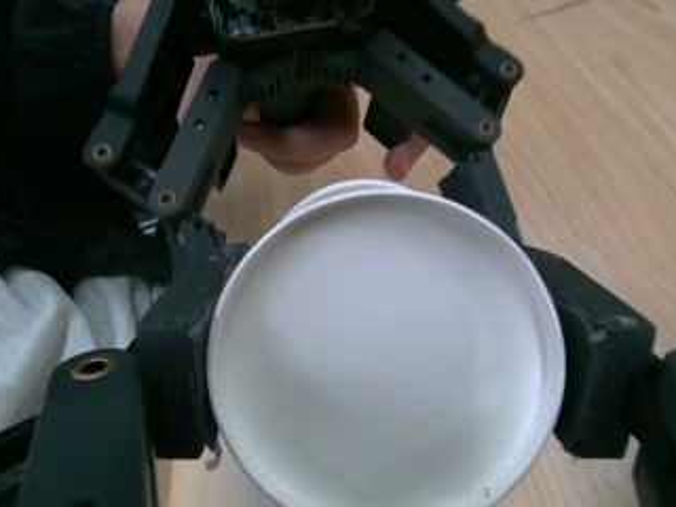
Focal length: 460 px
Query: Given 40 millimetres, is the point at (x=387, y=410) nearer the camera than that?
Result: No
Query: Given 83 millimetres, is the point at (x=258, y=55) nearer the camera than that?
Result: No
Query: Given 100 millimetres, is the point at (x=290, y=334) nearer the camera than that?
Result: Yes
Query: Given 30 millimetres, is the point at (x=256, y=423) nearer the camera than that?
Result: No
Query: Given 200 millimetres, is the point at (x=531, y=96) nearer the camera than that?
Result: No
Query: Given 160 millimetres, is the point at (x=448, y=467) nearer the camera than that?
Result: Yes
